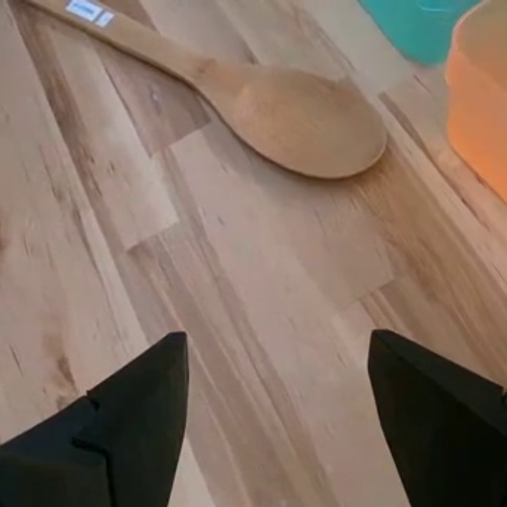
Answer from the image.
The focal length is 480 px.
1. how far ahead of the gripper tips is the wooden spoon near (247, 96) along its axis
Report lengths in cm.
Roughly 20.0 centimeters ahead of the tips.
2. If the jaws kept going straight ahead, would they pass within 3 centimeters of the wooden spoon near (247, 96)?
No
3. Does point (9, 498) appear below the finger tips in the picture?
Yes.
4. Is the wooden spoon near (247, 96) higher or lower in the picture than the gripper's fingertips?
The wooden spoon near (247, 96) is higher in the picture.
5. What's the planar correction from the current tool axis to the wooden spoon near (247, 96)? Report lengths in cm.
It's 0.8 centimeters left and 5.1 centimeters up in the gripper's frame.
